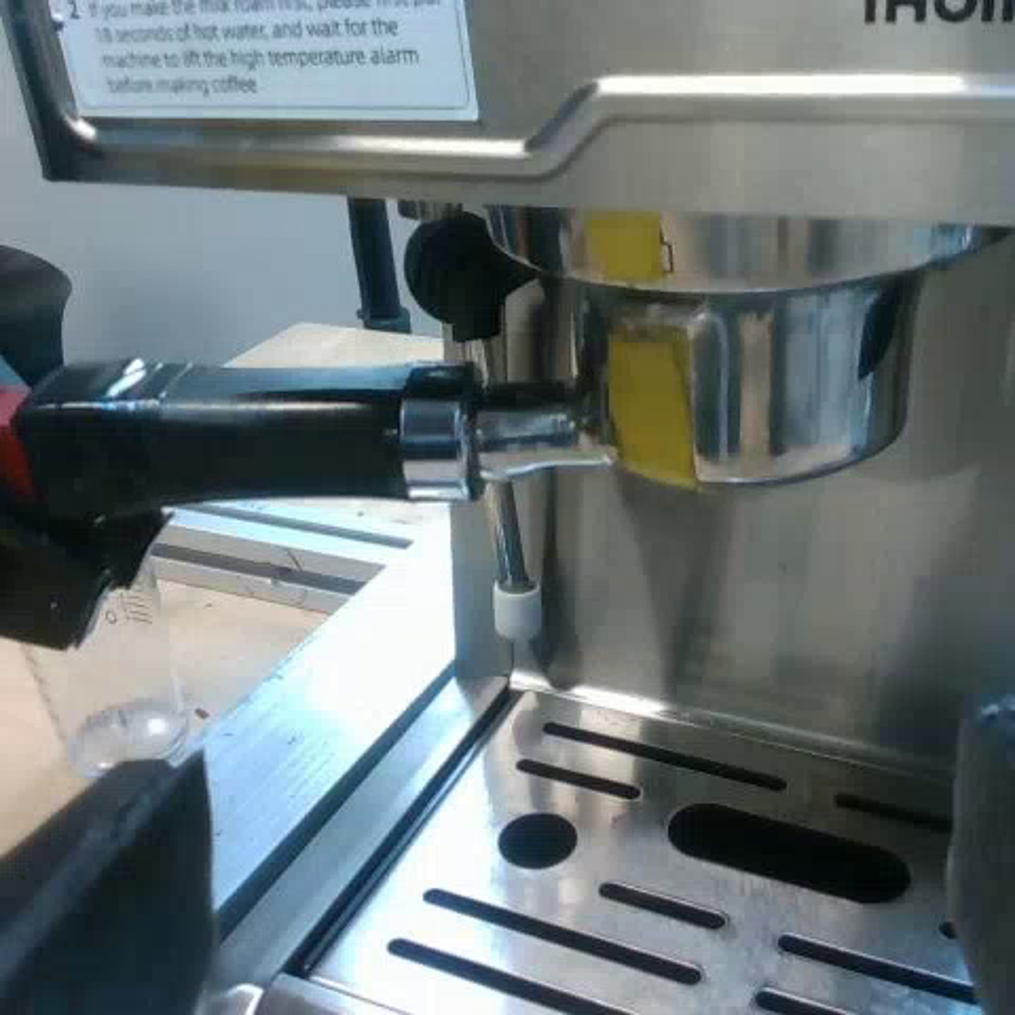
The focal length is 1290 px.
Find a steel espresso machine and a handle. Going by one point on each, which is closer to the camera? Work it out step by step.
Steel espresso machine: at (821, 411), depth ≈ 20.7 cm
Handle: at (125, 438), depth ≈ 23.4 cm
Comparison: 20.7 < 23.4
Answer: steel espresso machine
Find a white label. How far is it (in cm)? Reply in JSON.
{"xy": [144, 58], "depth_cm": 18.8}
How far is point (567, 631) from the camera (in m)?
0.353
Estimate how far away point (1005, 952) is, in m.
0.102
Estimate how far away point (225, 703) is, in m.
0.471
